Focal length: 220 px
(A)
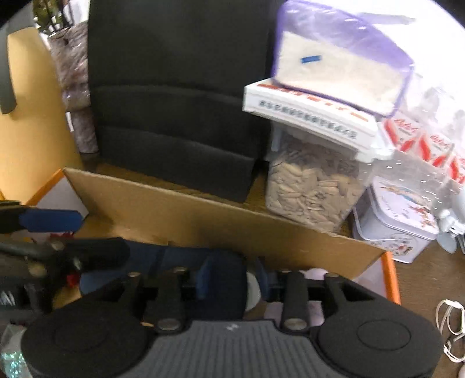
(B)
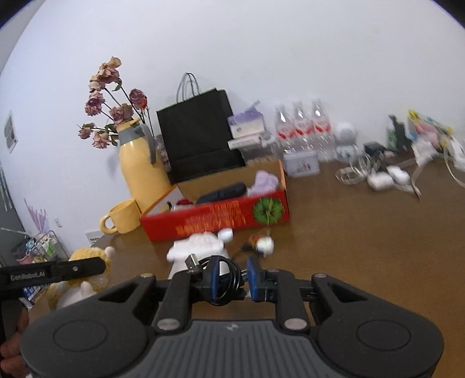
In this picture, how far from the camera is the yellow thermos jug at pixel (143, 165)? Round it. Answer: Approx. 59 centimeters.
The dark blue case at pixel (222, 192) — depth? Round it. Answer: Approx. 56 centimeters.
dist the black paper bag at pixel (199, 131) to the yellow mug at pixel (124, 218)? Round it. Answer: Approx. 36 centimeters.
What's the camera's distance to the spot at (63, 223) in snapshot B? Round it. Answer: Approx. 128 centimeters.
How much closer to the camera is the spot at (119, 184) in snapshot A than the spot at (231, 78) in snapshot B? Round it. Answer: 48 centimeters.
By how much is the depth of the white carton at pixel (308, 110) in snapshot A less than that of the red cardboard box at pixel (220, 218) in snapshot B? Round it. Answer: 29 centimeters.
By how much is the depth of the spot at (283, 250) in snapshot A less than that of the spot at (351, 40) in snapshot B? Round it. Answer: 32 centimeters.
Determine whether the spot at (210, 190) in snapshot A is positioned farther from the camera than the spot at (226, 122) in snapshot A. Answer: Yes.
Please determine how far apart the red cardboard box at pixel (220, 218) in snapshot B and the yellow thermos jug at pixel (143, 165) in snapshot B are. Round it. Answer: Approx. 33 centimeters.
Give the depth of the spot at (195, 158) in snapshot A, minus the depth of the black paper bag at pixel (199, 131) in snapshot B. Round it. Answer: -42 centimeters.
